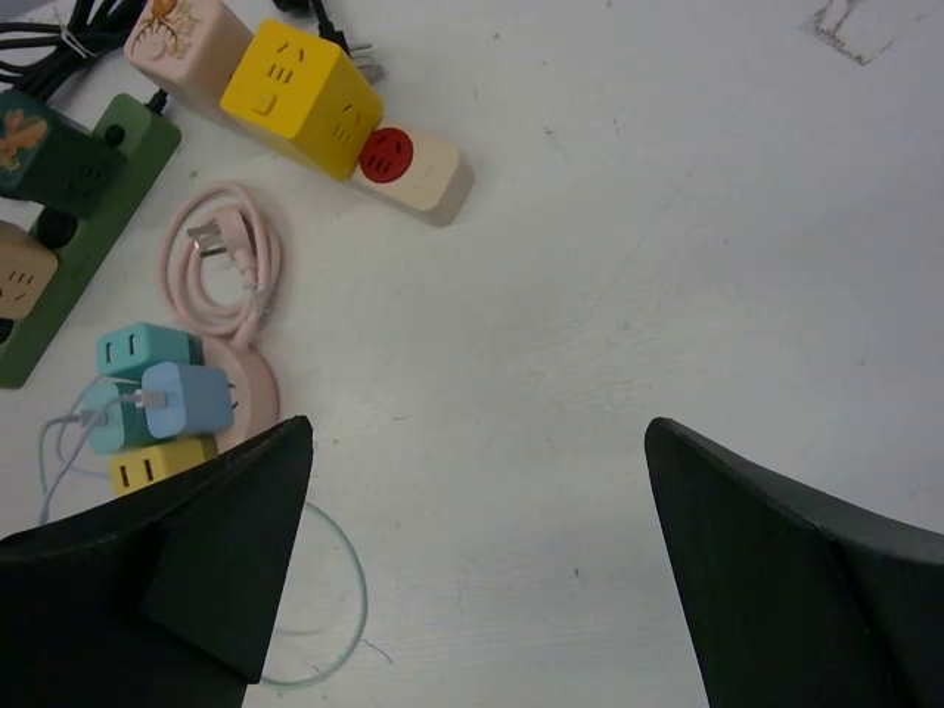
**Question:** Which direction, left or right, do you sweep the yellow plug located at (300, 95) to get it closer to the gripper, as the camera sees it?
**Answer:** right

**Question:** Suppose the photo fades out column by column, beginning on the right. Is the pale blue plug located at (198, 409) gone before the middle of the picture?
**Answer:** no

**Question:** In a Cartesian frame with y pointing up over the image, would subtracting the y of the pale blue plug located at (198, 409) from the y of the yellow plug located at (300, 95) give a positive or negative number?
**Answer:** positive

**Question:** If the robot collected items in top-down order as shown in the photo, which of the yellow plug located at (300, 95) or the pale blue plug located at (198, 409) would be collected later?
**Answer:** the pale blue plug

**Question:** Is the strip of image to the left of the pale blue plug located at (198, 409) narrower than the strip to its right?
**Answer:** yes

